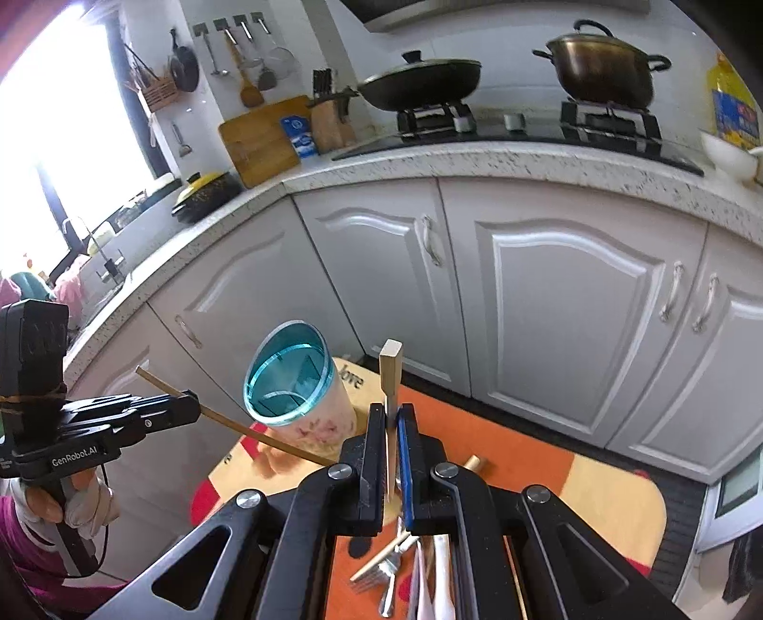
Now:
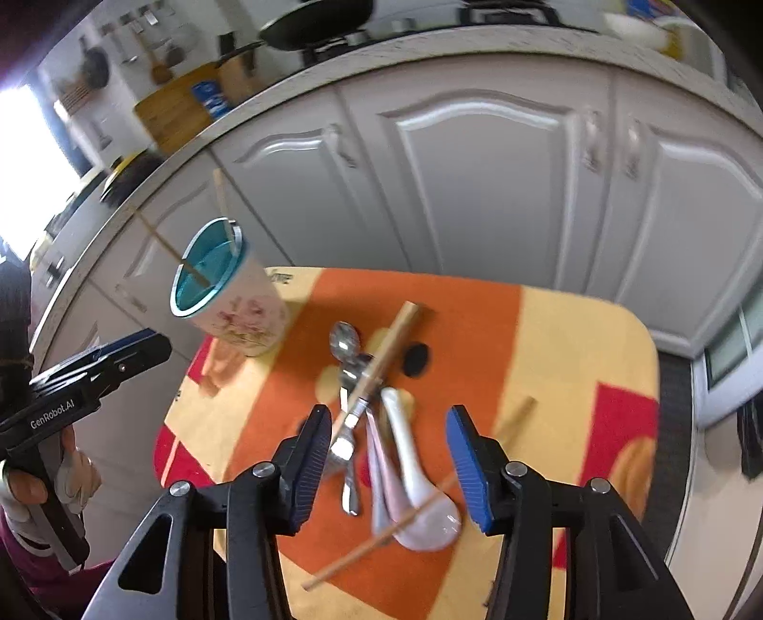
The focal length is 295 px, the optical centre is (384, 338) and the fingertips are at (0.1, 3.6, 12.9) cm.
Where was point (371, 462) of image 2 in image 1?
[412, 582]
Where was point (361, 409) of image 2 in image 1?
[413, 542]
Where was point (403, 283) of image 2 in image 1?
[467, 424]
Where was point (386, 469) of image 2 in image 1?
[423, 593]
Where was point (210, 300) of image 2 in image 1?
[292, 418]
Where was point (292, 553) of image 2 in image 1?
out of view
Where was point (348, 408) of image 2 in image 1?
[401, 538]
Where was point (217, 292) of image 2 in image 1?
[301, 413]
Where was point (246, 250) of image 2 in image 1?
[332, 375]
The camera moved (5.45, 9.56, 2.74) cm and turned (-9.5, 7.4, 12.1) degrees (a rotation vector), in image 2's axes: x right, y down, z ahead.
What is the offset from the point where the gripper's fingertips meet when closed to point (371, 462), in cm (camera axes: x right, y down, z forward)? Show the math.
In image 1: (412, 582)
Lens distortion: too large to triangulate
Depth ~ 22.9 cm
Right of the camera ~ -1.0 cm
Down from the camera ~ 10.2 cm
Offset = (right, down, depth) - fingertips = (-1.0, 10.2, 22.9) - (0.1, 3.6, 12.9) = (-1.1, 6.6, 10.0) cm
Is that point where the fingertips would close? no
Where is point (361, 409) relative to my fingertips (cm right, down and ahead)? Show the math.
In image 1: (413, 542)
Lens distortion: too large to triangulate
Depth ~ 26.1 cm
Right of the camera = (x - centre x) * depth / focal length = (361 - 384) * 26.1 / 295 = -2.0 cm
Down from the camera = (y - centre y) * depth / focal length = (409 - 338) * 26.1 / 295 = 6.3 cm
Offset = (right, down, depth) - fingertips = (-2.0, 6.3, 26.1) - (0.1, 3.6, 12.9) = (-2.1, 2.7, 13.2) cm
Is that point where the fingertips would close? no
